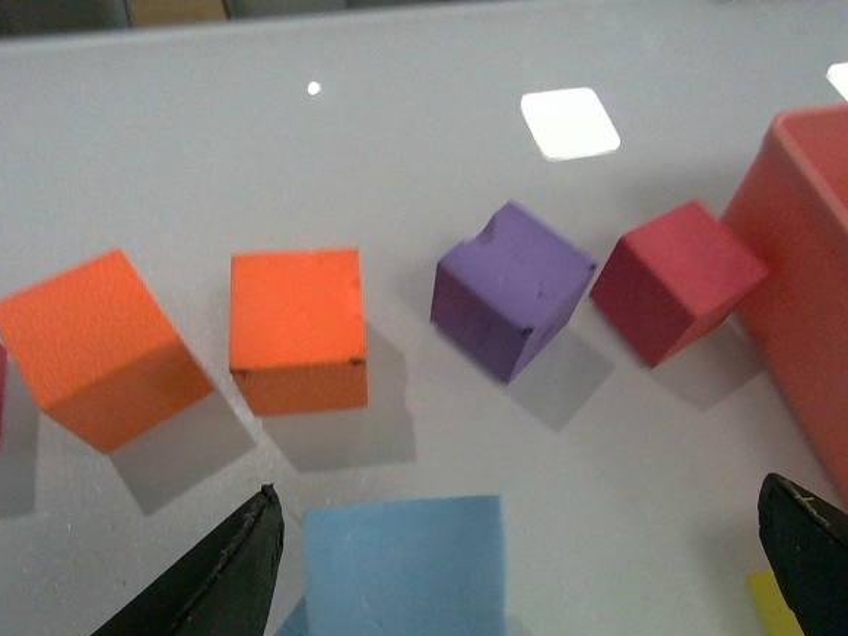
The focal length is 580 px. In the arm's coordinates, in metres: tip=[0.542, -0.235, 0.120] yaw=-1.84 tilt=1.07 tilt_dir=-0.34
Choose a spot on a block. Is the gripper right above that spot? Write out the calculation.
Block: pixel (104, 363)
Spot straight below the gripper: (446, 565)
Error right in the picture ≈ -0.135 m
Error up in the picture ≈ 0.085 m
Picture right, in the arm's axes = (cos(yaw), sin(yaw)) = (cos(-1.84), sin(-1.84)) = (-0.266, -0.964)
Picture up, in the arm's axes = (-sin(yaw), cos(yaw)) = (0.964, -0.266)
Move = error right × picture right + error up × picture up = -0.135 × (-0.266, -0.964) + 0.085 × (0.964, -0.266) = (0.118, 0.108) m
New position = tip + move = (0.542, -0.235) + (0.118, 0.108) = (0.660, -0.127) m
Length of the move = √(0.118² + 0.108²) = 0.160 m
Lined up (within 0.02 m)? 0.160 ≥ 0.02, so no
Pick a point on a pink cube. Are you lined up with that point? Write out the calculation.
Pink cube: pixel (677, 273)
Spot straight below the gripper: (446, 565)
Error right in the picture ≈ 0.124 m
Error up in the picture ≈ 0.158 m
Picture right, in the arm's axes = (cos(yaw), sin(yaw)) = (cos(-1.84), sin(-1.84)) = (-0.266, -0.964)
Picture up, in the arm's axes = (-sin(yaw), cos(yaw)) = (0.964, -0.266)
Move = error right × picture right + error up × picture up = 0.124 × (-0.266, -0.964) + 0.158 × (0.964, -0.266) = (0.119, -0.162) m
New position = tip + move = (0.542, -0.235) + (0.119, -0.162) = (0.661, -0.397) m
Length of the move = √(0.119² + (-0.162)²) = 0.201 m
Lined up (within 0.02 m)? 0.201 ≥ 0.02, so no
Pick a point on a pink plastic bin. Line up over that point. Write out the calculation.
Pink plastic bin: pixel (823, 204)
Spot straight below the gripper: (446, 565)
Error right in the picture ≈ 0.181 m
Error up in the picture ≈ 0.174 m
Picture right, in the arm's axes = (cos(yaw), sin(yaw)) = (cos(-1.84), sin(-1.84)) = (-0.266, -0.964)
Picture up, in the arm's axes = (-sin(yaw), cos(yaw)) = (0.964, -0.266)
Move = error right × picture right + error up × picture up = 0.181 × (-0.266, -0.964) + 0.174 × (0.964, -0.266) = (0.120, -0.221) m
New position = tip + move = (0.542, -0.235) + (0.120, -0.221) = (0.662, -0.456) m
Length of the move = √(0.120² + (-0.221)²) = 0.251 m
Already lined up (within 0.02 m)? 0.251 ≥ 0.02, so no
